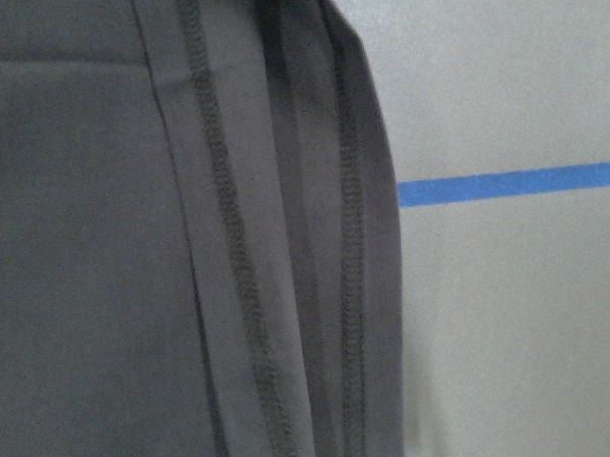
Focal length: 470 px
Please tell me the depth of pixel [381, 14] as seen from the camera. 7.5 inches
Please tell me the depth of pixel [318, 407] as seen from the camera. 6.5 inches
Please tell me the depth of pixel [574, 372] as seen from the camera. 7.3 inches
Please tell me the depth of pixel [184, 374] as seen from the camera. 6.4 inches
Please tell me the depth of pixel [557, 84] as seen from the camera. 7.8 inches
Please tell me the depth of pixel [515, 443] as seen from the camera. 7.0 inches
